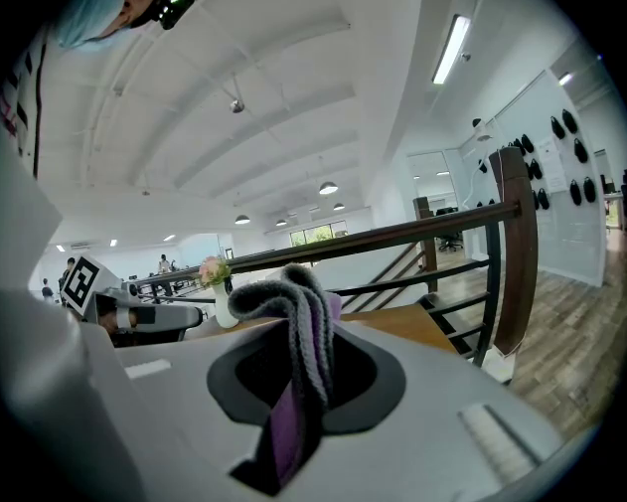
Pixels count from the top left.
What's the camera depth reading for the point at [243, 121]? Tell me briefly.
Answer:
Its depth is about 2.87 metres.
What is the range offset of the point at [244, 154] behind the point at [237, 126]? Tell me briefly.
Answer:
Around 1.05 metres deeper.
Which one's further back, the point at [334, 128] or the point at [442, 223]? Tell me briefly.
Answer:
The farther one is the point at [334, 128].
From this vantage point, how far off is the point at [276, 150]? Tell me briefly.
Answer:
About 4.16 metres from the camera.
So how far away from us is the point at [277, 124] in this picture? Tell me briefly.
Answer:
About 3.21 metres.
